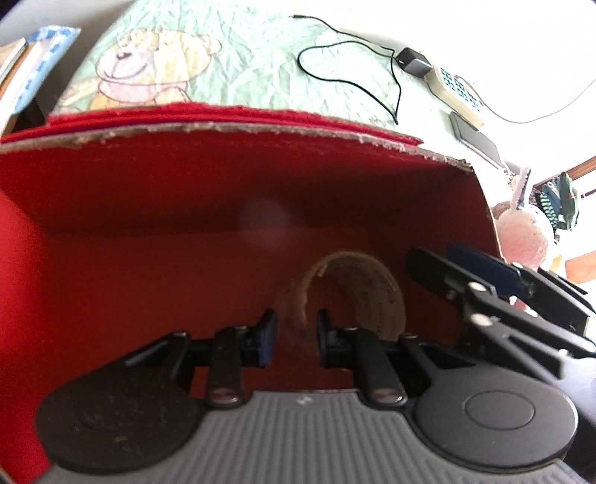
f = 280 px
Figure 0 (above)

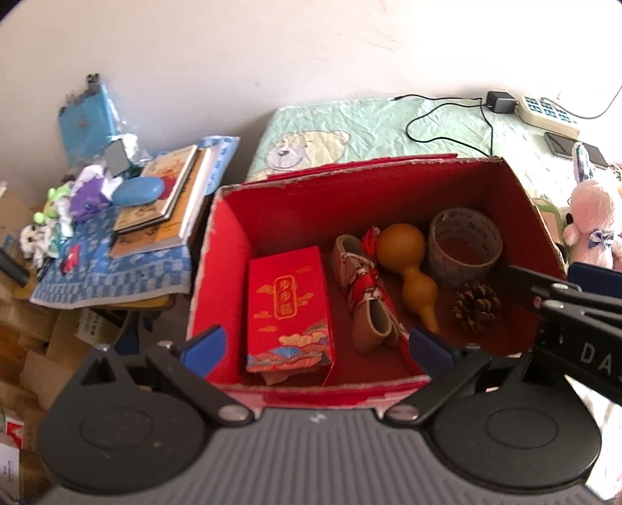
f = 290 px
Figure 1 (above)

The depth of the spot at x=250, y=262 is 323 millimetres.
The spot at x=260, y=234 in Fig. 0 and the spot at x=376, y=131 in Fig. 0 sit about 132 millimetres from each other.
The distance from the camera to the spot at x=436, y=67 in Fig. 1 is 496 millimetres.
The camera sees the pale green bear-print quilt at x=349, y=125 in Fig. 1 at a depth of 533 millimetres.
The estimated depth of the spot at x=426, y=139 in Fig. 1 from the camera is 474 millimetres.
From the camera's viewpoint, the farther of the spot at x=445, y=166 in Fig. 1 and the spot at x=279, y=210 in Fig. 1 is the spot at x=279, y=210 in Fig. 1.
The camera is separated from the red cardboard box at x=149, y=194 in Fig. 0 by 131 millimetres.
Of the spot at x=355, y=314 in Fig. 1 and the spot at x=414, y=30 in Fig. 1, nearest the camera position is the spot at x=355, y=314 in Fig. 1.
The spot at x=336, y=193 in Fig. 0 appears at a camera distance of 181 millimetres.
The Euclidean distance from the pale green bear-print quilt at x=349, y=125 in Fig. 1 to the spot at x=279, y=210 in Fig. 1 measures 335 millimetres.
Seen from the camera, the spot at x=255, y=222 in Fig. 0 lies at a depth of 209 millimetres.
